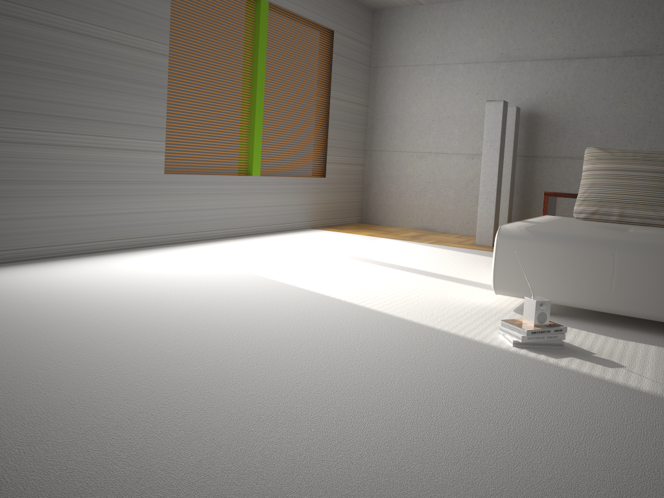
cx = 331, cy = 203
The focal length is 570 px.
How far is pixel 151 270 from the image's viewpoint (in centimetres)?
414

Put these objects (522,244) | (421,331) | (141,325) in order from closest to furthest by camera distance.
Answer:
(141,325)
(421,331)
(522,244)

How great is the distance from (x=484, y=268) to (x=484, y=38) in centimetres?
376

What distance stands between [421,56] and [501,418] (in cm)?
673

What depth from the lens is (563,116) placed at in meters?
7.10

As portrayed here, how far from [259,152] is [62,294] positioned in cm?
338

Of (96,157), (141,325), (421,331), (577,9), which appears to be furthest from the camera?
(577,9)

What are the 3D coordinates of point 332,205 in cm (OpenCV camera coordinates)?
(1, 4, 788)

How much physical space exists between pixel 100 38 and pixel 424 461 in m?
4.17

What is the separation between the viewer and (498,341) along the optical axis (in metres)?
2.89

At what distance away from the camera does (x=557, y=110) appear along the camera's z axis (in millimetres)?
7130

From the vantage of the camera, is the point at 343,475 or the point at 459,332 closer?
the point at 343,475

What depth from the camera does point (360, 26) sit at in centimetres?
810

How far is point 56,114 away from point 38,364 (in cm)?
265

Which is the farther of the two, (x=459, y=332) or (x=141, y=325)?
(x=459, y=332)

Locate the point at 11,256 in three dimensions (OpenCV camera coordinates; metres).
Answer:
(-2.30, 0.38, 4.13)

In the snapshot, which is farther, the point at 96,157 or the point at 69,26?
the point at 96,157

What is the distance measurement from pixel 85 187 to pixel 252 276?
1607 millimetres

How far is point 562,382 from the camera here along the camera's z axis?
235 centimetres

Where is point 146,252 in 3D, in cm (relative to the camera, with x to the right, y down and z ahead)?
(-159, 42, 490)

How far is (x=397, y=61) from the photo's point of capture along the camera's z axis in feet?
27.1

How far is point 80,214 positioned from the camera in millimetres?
4571

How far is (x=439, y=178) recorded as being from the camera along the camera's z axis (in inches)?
314
